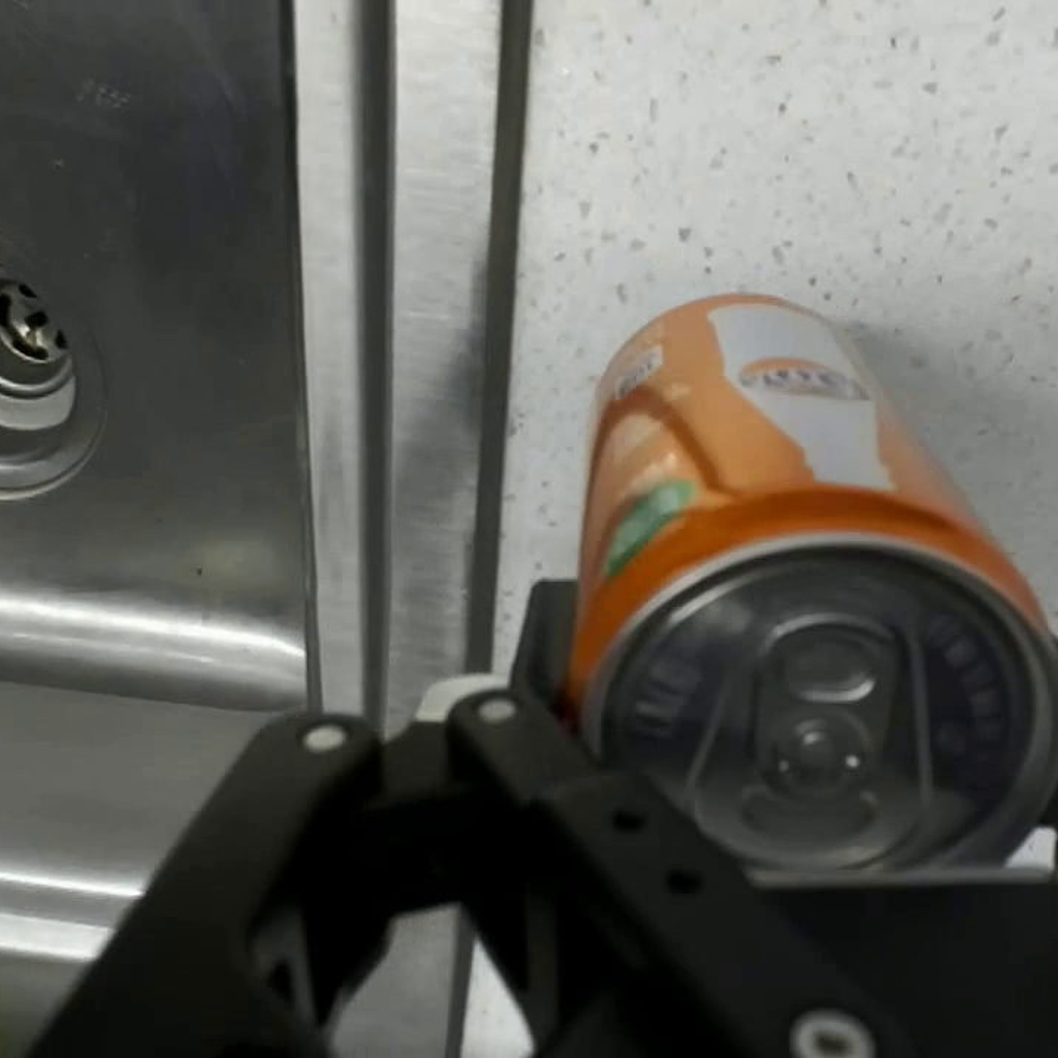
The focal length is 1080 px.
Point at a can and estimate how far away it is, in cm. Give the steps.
Position in the image: (811, 673)
Endpoints: (580, 563), (1039, 609)
Size in pixels = √((1039 - 580)² + (609 - 563)²) = 461 px
True size ≈ 5.6 cm
Distance from the camera = focal length × true size / size in pixels = 1080 × 5.6 / 461 = 13.1 cm
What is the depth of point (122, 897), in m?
0.348
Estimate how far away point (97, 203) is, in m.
0.368
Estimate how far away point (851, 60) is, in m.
0.220
